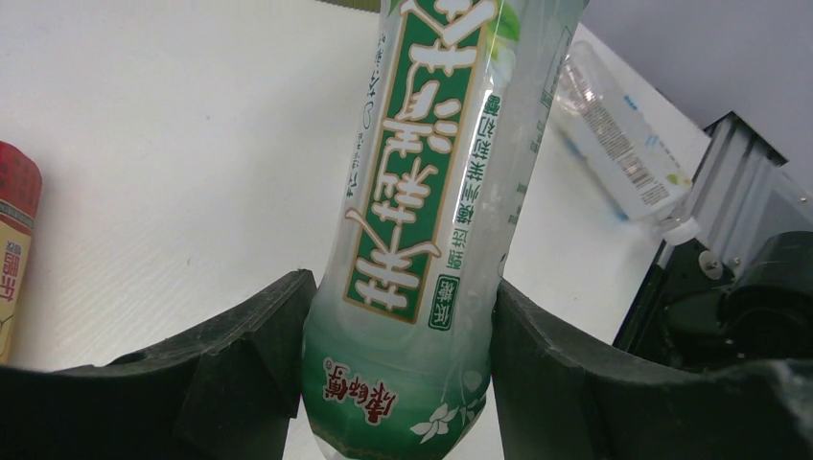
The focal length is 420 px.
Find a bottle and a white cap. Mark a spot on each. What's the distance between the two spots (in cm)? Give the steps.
Bottle: at (470, 55), depth ≈ 9.8 cm
White cap: at (685, 232), depth ≈ 38.0 cm
Gap in the image plane ≈ 24.1 cm
Depth gap = 38.0 - 9.8 = 28.2 cm
Distance = √(gap in the image plane² + depth gap²) = √(24.1² + 28.2²) = 37.1 cm
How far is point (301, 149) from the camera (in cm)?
33.9
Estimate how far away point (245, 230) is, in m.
0.306
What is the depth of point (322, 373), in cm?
10.9
